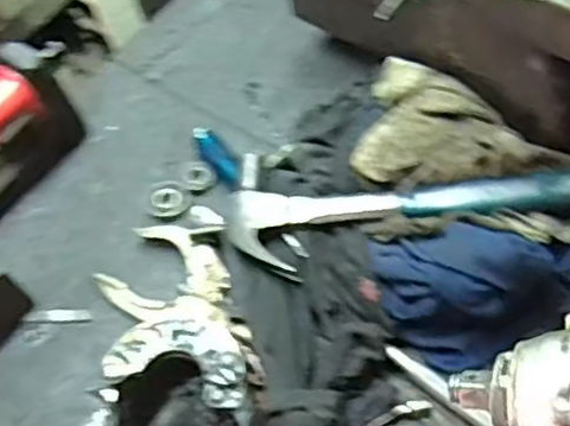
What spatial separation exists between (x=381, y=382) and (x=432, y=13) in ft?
1.07

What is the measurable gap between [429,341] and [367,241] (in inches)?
4.10

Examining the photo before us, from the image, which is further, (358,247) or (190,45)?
(190,45)

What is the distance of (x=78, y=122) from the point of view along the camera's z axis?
0.84 metres

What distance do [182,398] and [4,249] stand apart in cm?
24.8

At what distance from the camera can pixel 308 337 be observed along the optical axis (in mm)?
649

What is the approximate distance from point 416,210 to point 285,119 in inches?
8.48

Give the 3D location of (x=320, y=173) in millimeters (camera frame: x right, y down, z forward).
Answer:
(34, -37, 713)

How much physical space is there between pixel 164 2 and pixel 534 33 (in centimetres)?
51.6

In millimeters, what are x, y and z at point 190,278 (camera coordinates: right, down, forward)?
(-86, 61, 728)

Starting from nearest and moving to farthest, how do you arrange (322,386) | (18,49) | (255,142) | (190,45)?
(322,386) < (18,49) < (255,142) < (190,45)

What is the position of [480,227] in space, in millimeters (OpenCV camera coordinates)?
(166, 12, 630)

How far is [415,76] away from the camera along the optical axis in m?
0.68

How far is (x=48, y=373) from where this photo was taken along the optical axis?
72.6 centimetres

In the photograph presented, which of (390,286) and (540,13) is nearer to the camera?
(540,13)

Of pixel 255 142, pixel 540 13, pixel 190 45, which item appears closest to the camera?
pixel 540 13

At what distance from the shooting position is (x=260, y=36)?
904 millimetres

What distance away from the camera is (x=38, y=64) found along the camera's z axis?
2.390 feet

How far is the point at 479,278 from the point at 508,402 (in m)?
0.31

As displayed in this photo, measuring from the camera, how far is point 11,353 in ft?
2.41

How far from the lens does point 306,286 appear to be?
682 millimetres

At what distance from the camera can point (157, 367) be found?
701mm

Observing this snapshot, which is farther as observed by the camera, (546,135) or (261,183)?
(261,183)
